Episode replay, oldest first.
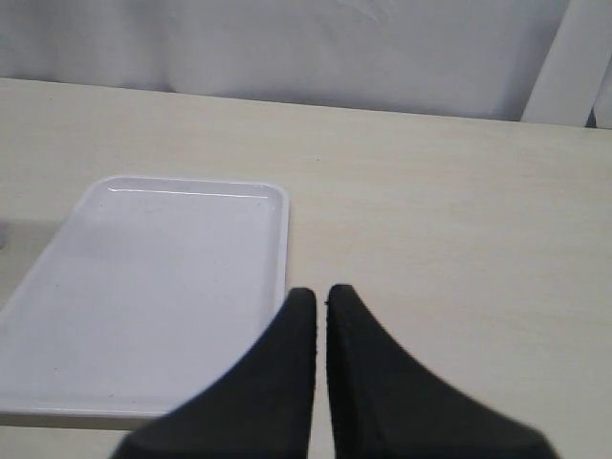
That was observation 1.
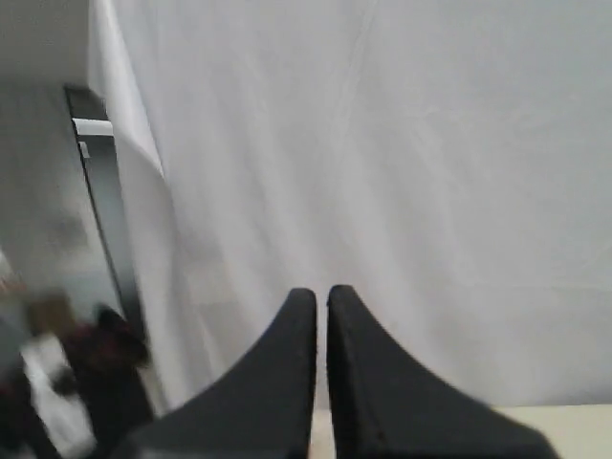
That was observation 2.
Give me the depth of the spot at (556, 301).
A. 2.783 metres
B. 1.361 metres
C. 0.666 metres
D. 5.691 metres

C

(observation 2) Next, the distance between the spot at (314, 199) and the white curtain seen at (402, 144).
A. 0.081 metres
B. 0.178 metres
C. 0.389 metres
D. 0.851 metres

B

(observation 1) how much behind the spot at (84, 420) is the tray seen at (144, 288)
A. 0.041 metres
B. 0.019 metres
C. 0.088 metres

C

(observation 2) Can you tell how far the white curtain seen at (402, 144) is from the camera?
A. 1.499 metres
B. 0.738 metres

B

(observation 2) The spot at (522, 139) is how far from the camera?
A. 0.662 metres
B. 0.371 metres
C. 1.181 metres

A

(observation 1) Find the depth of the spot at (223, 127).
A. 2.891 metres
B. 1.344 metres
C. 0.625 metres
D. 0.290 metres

C

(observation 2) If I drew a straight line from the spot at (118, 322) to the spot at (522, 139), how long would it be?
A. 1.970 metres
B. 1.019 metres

B

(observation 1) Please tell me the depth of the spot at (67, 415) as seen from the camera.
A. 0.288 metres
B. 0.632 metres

A

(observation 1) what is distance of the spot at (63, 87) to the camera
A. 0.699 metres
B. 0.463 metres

A

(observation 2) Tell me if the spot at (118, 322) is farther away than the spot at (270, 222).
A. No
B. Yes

B

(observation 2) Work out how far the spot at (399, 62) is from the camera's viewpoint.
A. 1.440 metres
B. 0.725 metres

B

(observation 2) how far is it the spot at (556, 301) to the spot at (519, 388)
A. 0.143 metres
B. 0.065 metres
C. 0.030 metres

A

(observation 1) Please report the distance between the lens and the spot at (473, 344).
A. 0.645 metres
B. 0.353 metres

B

